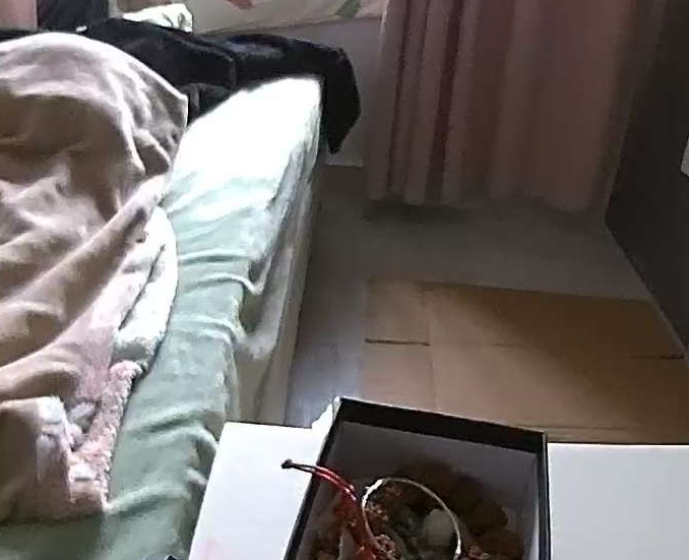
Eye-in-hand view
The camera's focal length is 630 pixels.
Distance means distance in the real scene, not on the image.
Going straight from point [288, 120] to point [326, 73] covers 32.6 cm.
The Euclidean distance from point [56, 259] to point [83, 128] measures 16.6 cm.
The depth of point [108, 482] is 32.8 cm.
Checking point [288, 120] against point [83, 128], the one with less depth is point [83, 128].
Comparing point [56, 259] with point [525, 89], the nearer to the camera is point [56, 259].
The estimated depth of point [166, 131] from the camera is 67.6 cm.
